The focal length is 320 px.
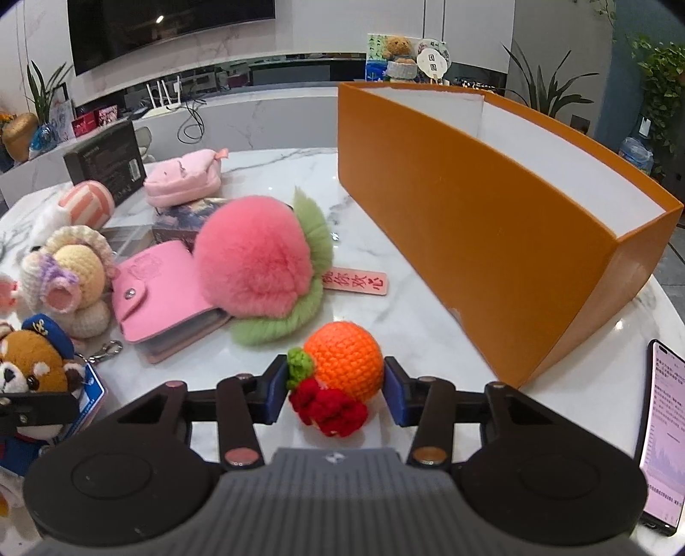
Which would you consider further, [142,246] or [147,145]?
[147,145]

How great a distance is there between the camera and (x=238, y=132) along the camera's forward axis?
1303 millimetres

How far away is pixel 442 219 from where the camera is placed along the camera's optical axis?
0.647 feet

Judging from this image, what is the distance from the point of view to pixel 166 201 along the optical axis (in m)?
0.273

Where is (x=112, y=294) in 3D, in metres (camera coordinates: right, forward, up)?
(-0.174, 0.206, -0.004)

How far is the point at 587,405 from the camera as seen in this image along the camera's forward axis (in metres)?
0.155

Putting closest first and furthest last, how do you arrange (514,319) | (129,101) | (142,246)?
(514,319) → (142,246) → (129,101)

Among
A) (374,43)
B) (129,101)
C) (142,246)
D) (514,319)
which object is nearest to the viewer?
(514,319)

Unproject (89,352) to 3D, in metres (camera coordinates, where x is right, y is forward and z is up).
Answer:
(-0.187, 0.188, -0.048)

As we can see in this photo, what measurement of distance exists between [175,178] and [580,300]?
0.326m

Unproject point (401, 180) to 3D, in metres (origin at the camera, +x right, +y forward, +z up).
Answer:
(0.049, 0.232, 0.082)

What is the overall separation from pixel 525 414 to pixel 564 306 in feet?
0.253

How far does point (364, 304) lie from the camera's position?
0.224m

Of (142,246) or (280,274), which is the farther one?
(142,246)

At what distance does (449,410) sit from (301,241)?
0.440 ft

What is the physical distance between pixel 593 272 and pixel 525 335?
59 mm

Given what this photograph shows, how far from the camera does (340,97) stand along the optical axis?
0.930ft

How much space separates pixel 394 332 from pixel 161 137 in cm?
158.9

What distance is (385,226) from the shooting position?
10.95 inches

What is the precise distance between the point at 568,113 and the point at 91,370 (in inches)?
89.13

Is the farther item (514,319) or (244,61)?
(244,61)

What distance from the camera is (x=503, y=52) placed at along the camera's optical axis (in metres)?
1.161

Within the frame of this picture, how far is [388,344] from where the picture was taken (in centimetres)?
20.0
